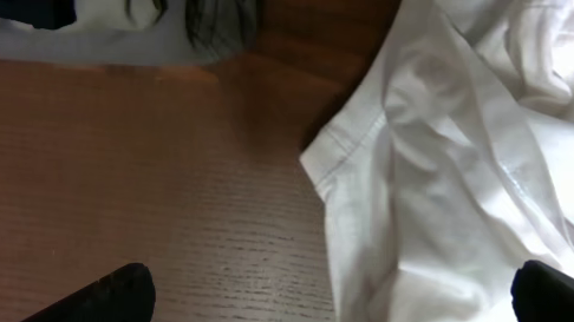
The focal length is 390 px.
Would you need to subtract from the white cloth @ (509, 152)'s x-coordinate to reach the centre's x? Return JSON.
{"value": "yes"}

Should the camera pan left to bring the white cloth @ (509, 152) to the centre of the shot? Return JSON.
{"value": "no"}

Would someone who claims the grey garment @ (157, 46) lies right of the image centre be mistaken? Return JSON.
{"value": "yes"}

